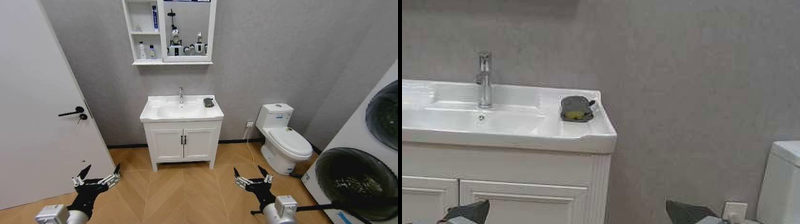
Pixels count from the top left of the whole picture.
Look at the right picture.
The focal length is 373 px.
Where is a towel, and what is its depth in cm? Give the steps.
Position in the image: (576, 108)
Edges: (560, 107), (592, 110)
Span in the image = √((592 − 560)² + (110 − 107)²) = 32 px
Actual span ≈ 10.3 cm
Depth = focal length × actual span ÷ span in the image = 373 × 10.3 ÷ 32 = 120.1 cm
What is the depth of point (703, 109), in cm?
139.2
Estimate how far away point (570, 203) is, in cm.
97.4
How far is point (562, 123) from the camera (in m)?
1.163
